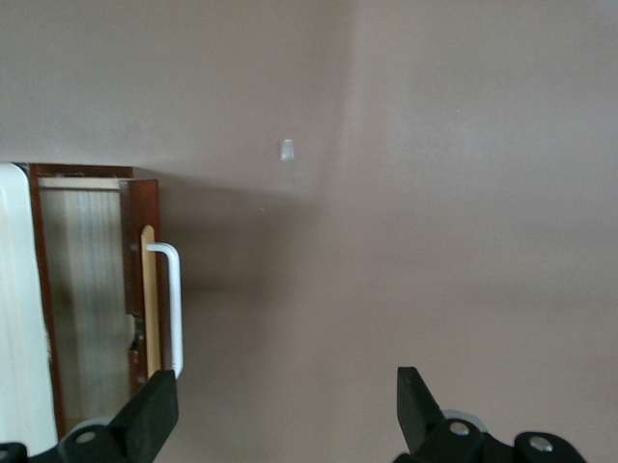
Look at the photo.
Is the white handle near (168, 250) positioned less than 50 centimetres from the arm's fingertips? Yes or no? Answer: yes
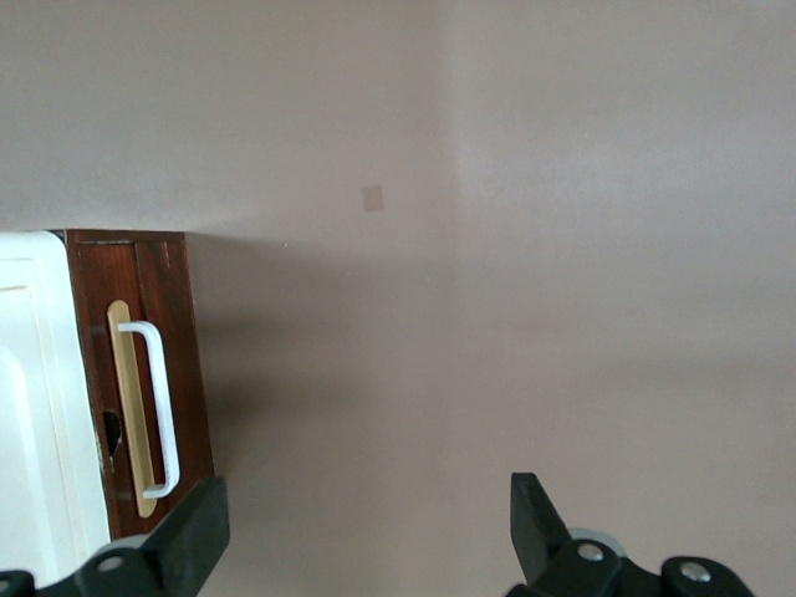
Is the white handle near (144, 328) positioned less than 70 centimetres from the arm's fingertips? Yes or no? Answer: yes
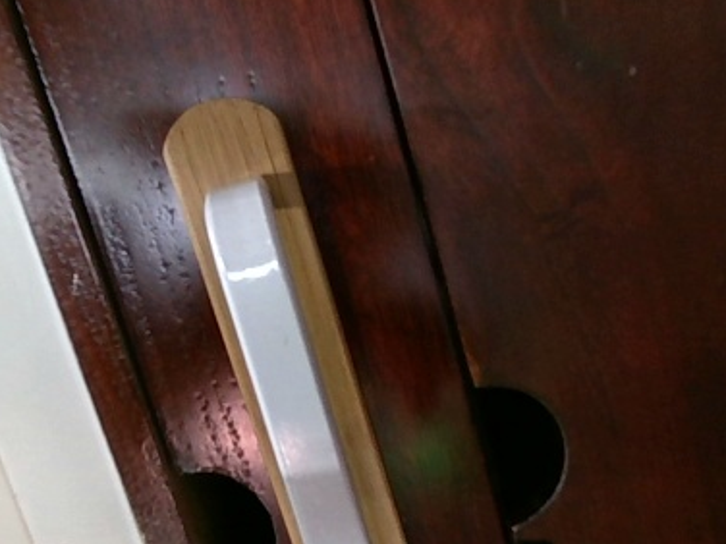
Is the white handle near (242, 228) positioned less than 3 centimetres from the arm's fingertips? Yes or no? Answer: no
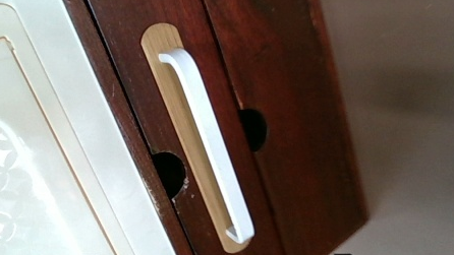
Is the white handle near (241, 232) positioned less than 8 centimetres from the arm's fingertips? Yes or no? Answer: no
